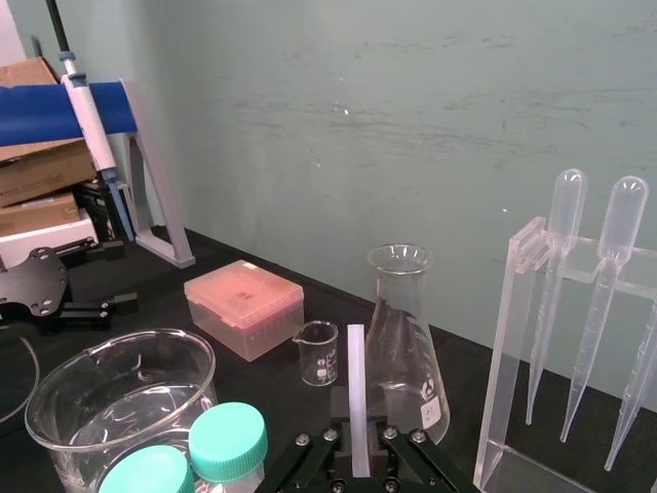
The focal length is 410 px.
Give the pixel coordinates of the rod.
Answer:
(356, 386)

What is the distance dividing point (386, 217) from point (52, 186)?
1.445 m

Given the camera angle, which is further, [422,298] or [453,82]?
[453,82]

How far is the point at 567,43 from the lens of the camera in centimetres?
50.3

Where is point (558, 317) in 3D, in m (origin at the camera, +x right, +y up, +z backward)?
(0.346, -0.099, -0.614)

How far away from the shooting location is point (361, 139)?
0.772 metres

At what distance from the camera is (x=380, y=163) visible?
763 millimetres

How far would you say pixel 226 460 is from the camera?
0.167m

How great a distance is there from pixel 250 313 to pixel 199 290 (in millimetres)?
82

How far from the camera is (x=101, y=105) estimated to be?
0.544m

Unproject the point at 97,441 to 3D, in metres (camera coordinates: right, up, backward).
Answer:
(-0.141, -0.112, -0.239)

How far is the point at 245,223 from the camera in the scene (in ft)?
3.796

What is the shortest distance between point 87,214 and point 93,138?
4.288 ft

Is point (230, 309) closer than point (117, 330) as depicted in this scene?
Yes

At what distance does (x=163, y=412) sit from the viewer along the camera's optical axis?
0.852ft

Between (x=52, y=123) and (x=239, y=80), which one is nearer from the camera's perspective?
(x=52, y=123)

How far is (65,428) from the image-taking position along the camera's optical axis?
0.223 m

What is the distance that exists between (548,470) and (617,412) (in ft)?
0.336
